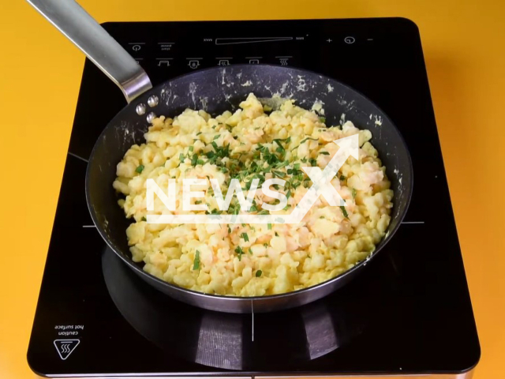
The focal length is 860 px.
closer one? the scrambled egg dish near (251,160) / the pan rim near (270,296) The pan rim
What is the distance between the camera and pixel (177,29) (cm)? 82.0 cm
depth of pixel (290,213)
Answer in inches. 26.2 in
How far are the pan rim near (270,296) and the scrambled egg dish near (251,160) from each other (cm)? 16.7 cm
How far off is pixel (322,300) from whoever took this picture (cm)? 64.3 cm
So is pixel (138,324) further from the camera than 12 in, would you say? Yes
